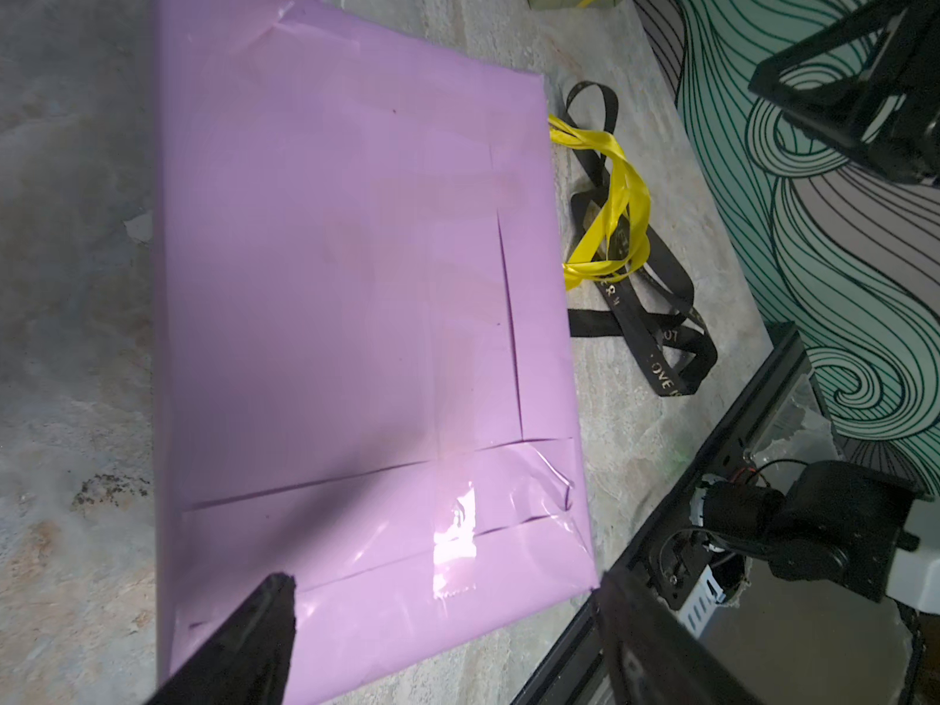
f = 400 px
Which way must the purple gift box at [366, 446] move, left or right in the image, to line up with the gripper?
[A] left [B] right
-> B
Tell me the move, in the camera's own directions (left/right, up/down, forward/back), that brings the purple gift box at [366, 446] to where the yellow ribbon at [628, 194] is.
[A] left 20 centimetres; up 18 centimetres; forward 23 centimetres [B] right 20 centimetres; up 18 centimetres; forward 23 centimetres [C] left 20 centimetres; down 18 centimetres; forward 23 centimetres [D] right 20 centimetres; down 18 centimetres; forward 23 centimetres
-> B
